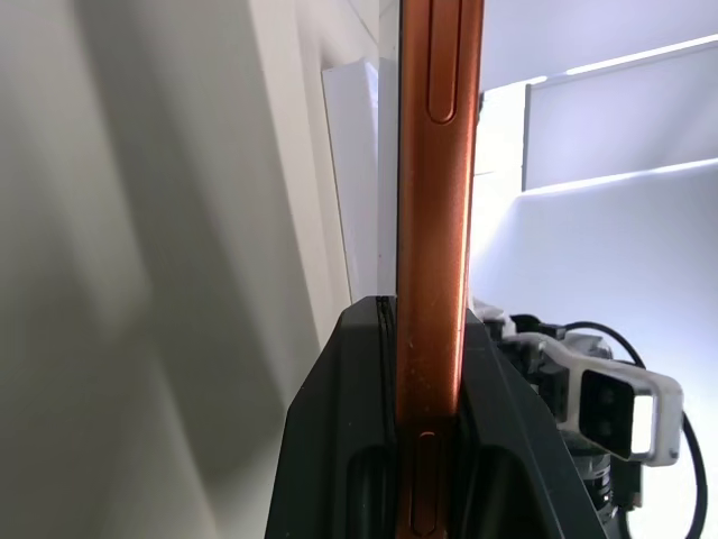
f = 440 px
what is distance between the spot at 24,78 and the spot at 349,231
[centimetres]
15.2cm.
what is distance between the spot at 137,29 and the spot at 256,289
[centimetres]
7.1cm.
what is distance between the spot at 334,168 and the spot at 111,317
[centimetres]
14.7cm.
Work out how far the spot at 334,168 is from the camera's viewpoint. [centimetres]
21.4cm.
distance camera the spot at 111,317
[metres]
0.083m.
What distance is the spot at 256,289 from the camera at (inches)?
5.2in.
